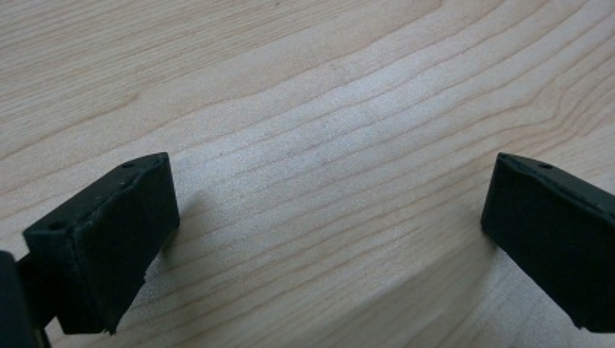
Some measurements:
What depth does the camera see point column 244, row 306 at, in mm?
Somewhere near 88 millimetres.
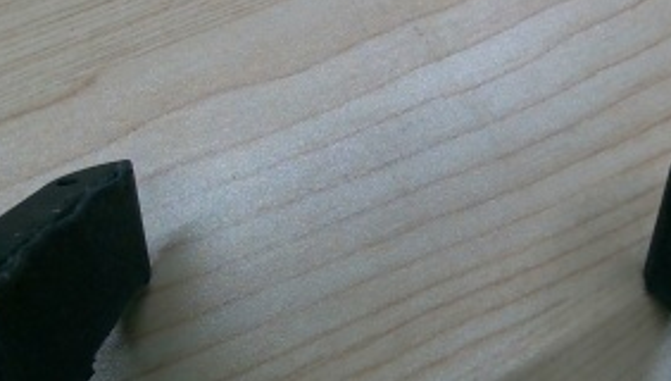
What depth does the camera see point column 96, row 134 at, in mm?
Somewhere near 110 millimetres.
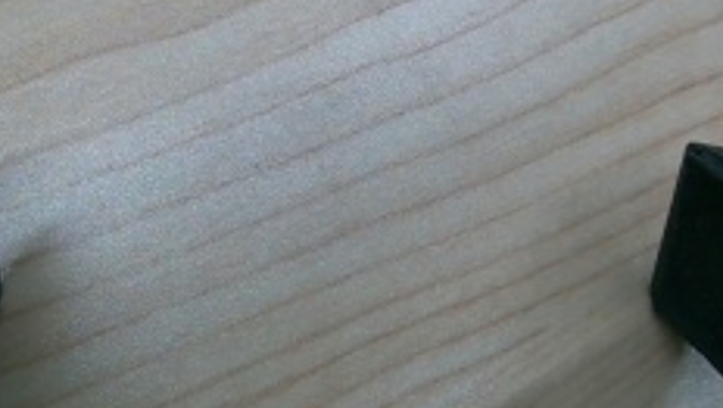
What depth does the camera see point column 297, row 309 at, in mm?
Somewhere near 95 millimetres.
